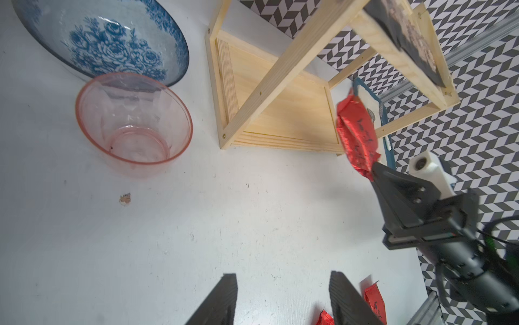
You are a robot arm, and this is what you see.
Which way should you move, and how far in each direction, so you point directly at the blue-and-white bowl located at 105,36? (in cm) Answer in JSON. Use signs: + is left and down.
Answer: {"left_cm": 18.4, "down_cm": -12.3}
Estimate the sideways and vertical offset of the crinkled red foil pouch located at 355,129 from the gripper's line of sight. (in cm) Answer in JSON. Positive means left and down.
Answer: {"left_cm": -9.0, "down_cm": -3.8}
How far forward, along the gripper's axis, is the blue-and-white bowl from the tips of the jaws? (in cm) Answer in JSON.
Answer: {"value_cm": 17.7}
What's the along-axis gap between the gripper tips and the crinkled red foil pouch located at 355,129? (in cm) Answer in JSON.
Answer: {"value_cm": 13.9}
